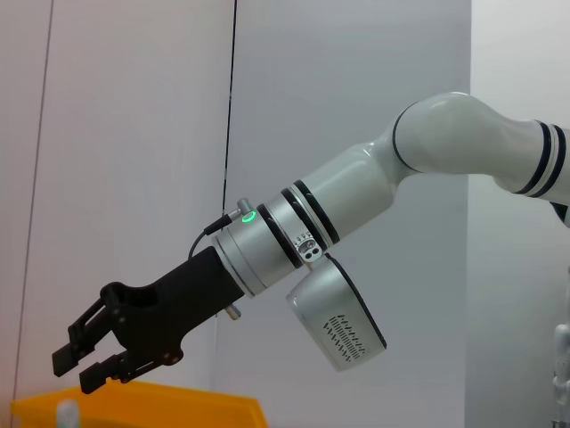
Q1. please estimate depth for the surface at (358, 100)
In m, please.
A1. 0.890 meters

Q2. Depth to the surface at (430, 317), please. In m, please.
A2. 0.810 meters

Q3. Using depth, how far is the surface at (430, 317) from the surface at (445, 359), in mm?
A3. 62 millimeters

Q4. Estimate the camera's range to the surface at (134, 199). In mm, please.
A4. 718 millimeters

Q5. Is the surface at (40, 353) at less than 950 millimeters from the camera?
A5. yes

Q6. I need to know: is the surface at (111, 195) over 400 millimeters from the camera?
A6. yes

